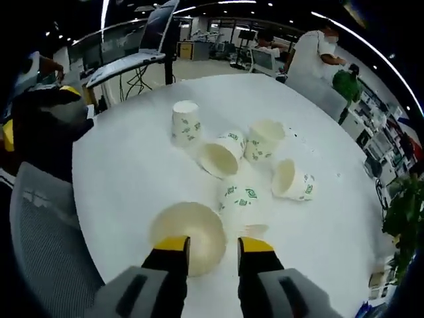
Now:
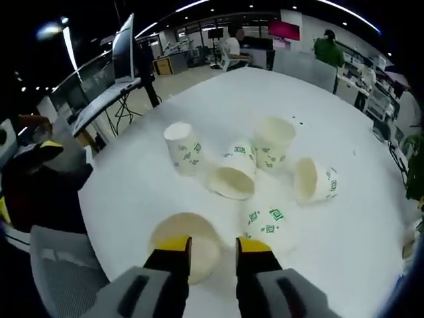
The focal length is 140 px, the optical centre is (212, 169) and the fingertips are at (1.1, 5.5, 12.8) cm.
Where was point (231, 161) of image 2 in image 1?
[223, 142]
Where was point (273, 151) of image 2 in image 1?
[261, 145]
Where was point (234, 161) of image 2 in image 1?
[226, 143]
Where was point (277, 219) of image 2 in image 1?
[251, 197]
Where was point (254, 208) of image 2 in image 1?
[233, 184]
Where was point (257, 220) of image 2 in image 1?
[233, 193]
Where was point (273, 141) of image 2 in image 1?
[263, 136]
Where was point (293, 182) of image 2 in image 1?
[272, 178]
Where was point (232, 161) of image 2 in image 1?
[224, 142]
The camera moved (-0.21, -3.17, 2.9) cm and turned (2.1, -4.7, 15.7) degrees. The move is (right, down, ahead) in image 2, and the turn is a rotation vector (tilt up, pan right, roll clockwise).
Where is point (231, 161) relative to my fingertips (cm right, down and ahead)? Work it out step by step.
Match in image 1: (223, 142)
Lens distortion: too large to triangulate
Depth by eye ≈ 19.6 cm
Right of the camera = (x − centre x) × depth / focal length = (231 − 212) × 19.6 / 140 = 2.7 cm
Down from the camera = (y − centre y) × depth / focal length = (161 − 169) × 19.6 / 140 = -1.1 cm
Offset = (right, down, depth) − fingertips = (2.7, -1.1, 19.6) − (1.1, 5.5, 12.8) = (1.6, -6.6, 6.8) cm
Between the fingers? no
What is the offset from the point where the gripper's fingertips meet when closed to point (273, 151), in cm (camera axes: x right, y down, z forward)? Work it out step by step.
Match in image 1: (261, 145)
Lens distortion: too large to triangulate
Depth by eye ≈ 21.2 cm
Right of the camera ≈ 9.9 cm
Down from the camera ≈ -2.9 cm
Offset = (right, down, depth) − fingertips = (9.9, -2.9, 21.2) − (1.1, 5.5, 12.8) = (8.8, -8.4, 8.4) cm
Between the fingers? no
